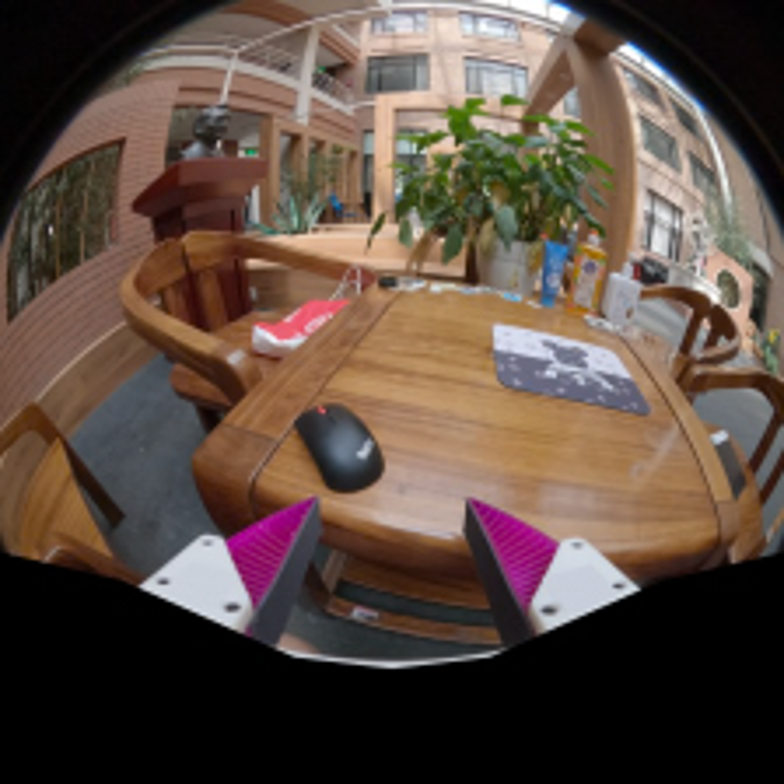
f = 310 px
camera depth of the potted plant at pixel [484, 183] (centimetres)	86
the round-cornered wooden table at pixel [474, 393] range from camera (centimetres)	35
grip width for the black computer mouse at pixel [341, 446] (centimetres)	5
